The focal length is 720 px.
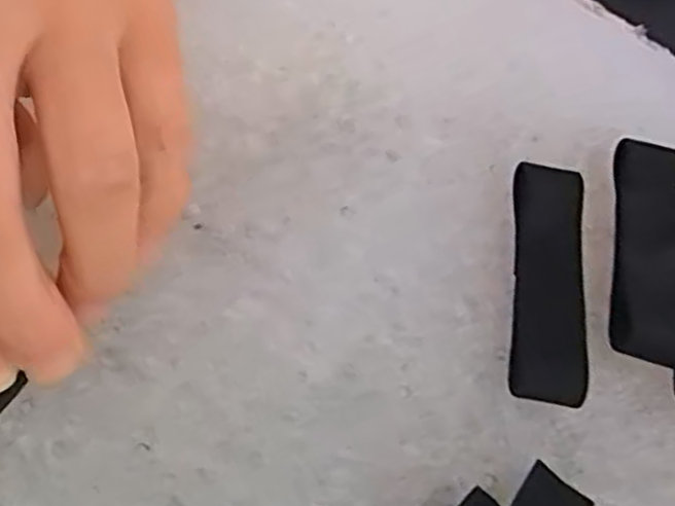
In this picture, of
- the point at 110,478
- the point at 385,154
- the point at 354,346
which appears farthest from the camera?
the point at 385,154

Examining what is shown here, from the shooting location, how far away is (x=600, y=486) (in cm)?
17.4

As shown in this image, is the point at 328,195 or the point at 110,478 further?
the point at 328,195

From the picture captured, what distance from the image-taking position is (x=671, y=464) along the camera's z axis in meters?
0.180

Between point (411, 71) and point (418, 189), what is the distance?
36mm

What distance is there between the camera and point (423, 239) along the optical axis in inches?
7.37

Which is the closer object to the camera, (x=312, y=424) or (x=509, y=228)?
(x=312, y=424)

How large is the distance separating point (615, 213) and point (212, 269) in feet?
0.340

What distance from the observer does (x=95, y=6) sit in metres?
0.137

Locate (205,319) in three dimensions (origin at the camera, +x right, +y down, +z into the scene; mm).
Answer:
(-31, 16, 168)

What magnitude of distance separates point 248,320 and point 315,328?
0.053 feet

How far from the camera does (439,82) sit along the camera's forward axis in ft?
0.678

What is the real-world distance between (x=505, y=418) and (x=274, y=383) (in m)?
0.054

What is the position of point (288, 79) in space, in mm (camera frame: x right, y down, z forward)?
(-14, -48, 197)

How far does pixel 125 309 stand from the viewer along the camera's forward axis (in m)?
0.165

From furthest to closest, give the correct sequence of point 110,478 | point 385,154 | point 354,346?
point 385,154 > point 354,346 > point 110,478

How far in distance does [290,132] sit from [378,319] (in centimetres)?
5.4

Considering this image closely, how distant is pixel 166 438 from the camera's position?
15.6cm

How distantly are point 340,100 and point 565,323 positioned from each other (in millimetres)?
79

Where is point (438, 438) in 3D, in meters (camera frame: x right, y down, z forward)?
(0.022, 0.042, 0.170)

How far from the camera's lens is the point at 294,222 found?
7.13 inches

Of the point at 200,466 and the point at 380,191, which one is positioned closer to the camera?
the point at 200,466

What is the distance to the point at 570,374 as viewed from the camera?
0.174 m
